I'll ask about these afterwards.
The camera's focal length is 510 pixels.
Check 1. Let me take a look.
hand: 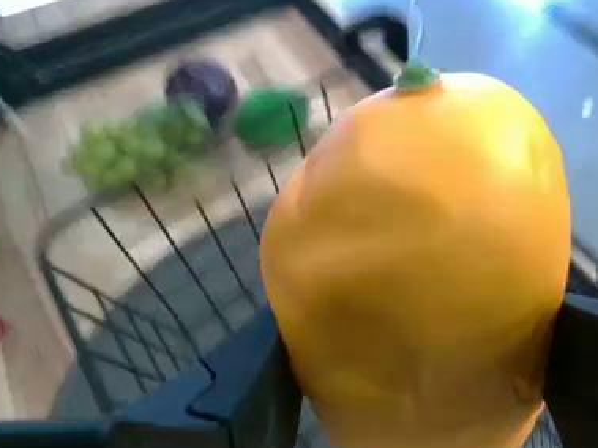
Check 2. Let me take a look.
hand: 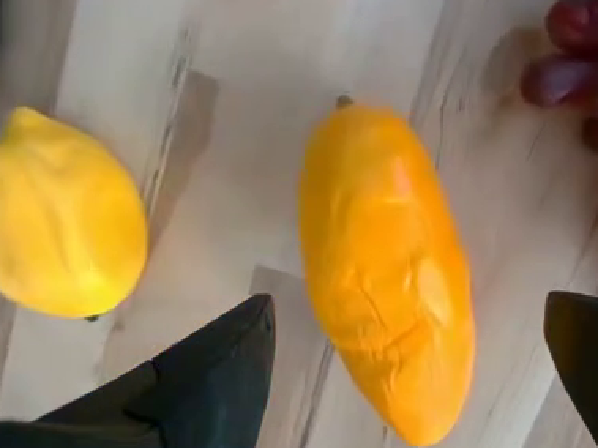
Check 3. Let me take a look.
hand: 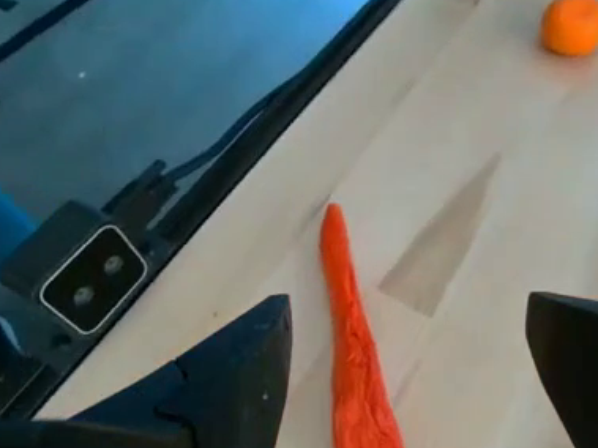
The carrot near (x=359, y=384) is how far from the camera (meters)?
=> 0.22 m
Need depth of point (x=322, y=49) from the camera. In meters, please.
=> 0.36 m
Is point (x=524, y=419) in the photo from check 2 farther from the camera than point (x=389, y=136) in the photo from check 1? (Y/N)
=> Y
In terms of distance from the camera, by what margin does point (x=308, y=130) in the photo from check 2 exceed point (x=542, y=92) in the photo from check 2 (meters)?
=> 0.03 m
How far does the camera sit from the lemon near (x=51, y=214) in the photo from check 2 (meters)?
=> 0.17 m
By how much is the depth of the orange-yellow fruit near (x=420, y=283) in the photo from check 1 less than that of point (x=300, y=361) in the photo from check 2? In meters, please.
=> 0.14 m
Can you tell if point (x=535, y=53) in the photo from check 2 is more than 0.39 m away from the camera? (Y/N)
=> N
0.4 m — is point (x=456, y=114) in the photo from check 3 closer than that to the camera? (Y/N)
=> Y
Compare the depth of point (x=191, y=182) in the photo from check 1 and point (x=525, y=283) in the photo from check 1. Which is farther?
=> point (x=191, y=182) in the photo from check 1
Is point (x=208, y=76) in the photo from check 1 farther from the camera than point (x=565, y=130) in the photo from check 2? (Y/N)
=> Y
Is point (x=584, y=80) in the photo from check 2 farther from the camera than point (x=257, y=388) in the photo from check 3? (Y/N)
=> Y
